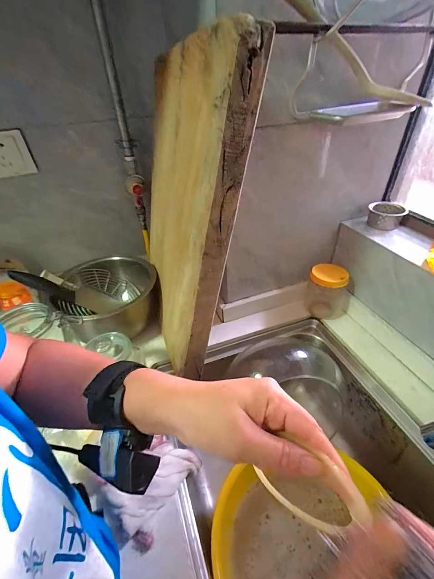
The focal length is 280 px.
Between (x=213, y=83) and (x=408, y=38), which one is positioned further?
(x=408, y=38)

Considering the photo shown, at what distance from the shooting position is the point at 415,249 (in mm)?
579

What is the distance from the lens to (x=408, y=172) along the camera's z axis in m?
0.59

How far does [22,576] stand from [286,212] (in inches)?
24.69

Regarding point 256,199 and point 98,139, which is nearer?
point 256,199

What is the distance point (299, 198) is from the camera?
60.1 centimetres

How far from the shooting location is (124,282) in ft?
2.37

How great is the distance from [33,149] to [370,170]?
747 mm

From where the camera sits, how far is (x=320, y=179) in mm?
572

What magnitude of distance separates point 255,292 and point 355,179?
13.26 inches

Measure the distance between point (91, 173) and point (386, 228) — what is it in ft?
2.29

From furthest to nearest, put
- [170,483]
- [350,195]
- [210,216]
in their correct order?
[350,195], [170,483], [210,216]

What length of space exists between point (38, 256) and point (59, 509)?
0.73 m

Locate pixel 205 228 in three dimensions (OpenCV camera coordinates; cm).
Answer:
(-1.4, -7.8, 35.0)

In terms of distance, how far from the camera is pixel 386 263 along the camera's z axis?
0.56m

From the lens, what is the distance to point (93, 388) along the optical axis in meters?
0.24

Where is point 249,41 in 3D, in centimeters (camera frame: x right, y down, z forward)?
(3.0, -22.5, 25.0)

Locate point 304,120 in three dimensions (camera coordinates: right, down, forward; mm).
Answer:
(146, -283, 462)

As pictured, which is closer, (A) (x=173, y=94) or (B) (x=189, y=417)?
(B) (x=189, y=417)

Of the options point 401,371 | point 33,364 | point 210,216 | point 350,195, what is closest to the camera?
point 33,364

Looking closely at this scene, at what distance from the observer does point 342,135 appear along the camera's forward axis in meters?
0.53

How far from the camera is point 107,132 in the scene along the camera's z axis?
2.103 ft

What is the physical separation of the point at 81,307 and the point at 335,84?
2.125ft
